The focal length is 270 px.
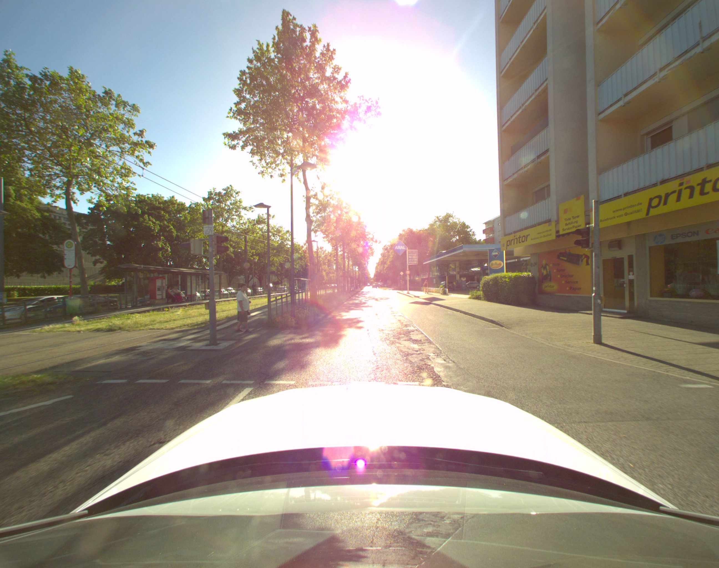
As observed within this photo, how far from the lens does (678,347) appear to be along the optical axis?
5926 mm

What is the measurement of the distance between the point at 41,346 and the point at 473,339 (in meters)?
11.3

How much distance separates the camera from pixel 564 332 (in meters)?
7.77

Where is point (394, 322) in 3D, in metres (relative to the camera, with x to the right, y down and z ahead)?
(1.14, 1.54, 10.39)

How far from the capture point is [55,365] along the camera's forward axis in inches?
199

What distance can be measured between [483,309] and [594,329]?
218 inches

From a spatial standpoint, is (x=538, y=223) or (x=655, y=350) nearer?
(x=655, y=350)

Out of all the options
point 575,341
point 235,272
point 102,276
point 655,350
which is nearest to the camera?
point 655,350

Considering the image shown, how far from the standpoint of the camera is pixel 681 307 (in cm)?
824

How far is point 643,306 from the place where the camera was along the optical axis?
9.32 metres

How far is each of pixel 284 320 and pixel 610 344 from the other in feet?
30.7

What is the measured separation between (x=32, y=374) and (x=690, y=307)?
15.6 meters

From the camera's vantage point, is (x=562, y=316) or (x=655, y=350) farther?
(x=562, y=316)

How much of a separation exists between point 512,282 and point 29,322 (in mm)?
23121

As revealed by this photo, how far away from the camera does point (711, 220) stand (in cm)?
755

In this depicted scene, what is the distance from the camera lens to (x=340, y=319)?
38.0ft

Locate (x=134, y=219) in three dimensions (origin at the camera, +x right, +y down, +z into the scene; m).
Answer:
(-28.37, -7.62, 33.21)

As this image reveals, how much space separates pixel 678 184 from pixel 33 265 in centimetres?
4852

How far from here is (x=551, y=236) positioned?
37.1 ft

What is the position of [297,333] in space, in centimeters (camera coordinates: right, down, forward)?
(-209, 157, 834)

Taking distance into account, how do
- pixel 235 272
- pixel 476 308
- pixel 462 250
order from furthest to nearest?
pixel 235 272, pixel 462 250, pixel 476 308

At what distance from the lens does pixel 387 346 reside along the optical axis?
6.54 metres
